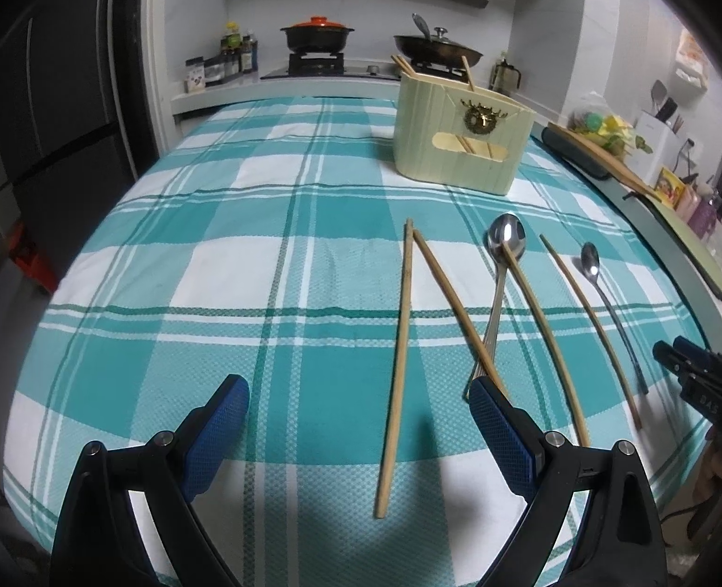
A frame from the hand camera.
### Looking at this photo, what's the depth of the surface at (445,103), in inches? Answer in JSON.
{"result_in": 9.7}

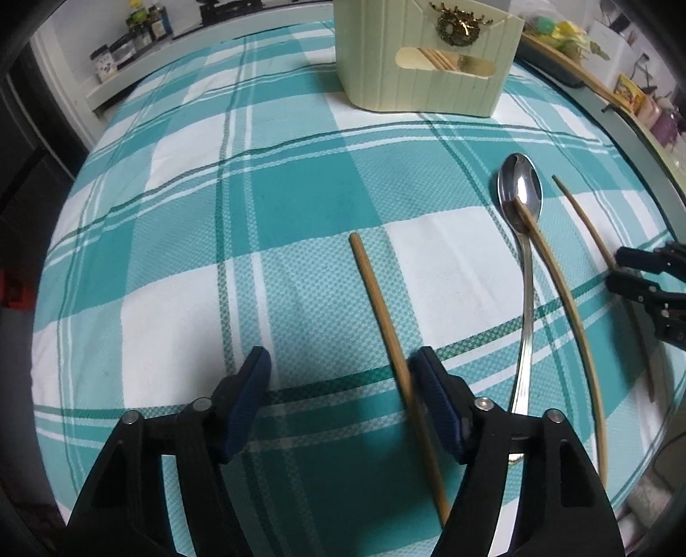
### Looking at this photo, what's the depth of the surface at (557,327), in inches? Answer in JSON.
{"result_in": 4.6}

